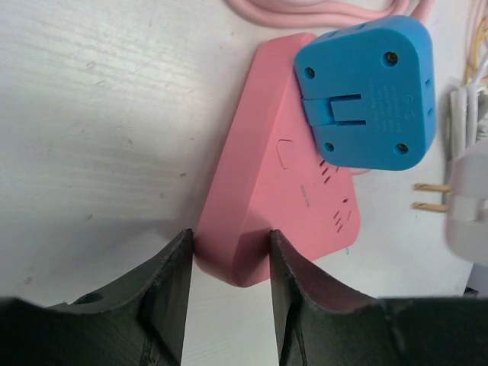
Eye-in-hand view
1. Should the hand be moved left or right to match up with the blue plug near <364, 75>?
Right.
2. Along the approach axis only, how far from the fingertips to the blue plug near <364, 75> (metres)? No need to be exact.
Around 0.03 metres to go.
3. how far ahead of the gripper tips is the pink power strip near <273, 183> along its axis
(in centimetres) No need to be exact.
2 centimetres or so.
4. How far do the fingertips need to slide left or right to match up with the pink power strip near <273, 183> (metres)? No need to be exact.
My estimate is 0.02 metres right.
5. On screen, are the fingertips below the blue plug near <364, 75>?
Yes.
